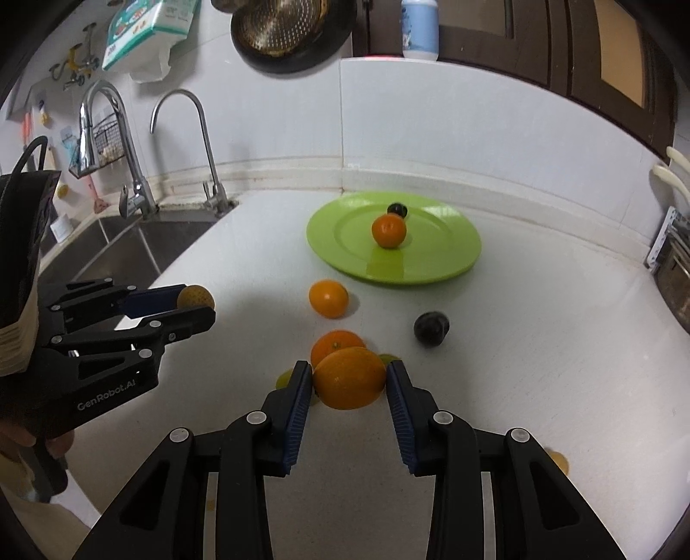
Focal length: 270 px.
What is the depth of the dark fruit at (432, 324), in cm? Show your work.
Actual span: about 2.9 cm
Edge pixels: (422, 343), (439, 311)
Span in pixels = sqrt((439 - 422)^2 + (343 - 311)^2) = 36 px
Depth = focal length * actual span / span in pixels = 270 * 2.9 / 36 = 21.8 cm
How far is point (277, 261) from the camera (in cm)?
30.4
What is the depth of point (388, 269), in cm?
26.9
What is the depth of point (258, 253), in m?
0.318
